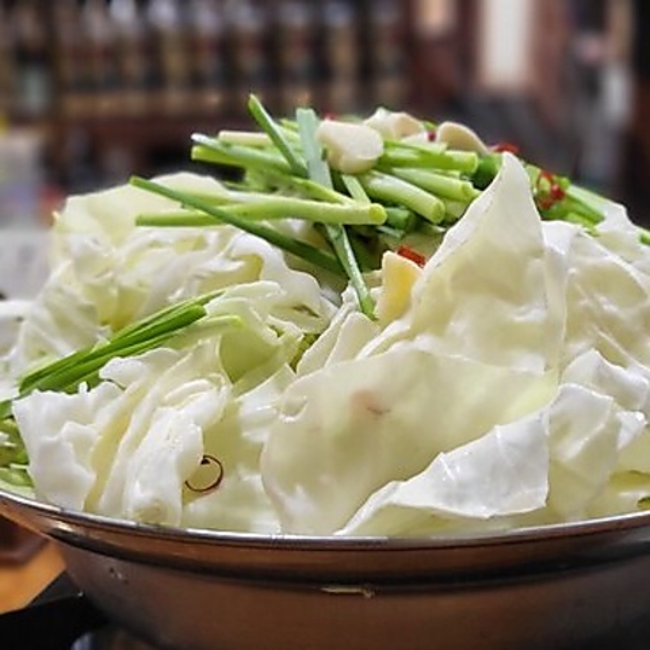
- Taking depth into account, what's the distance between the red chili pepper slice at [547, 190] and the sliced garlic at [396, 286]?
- 0.099m
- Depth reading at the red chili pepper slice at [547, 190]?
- 0.623m
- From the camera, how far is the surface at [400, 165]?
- 0.622m
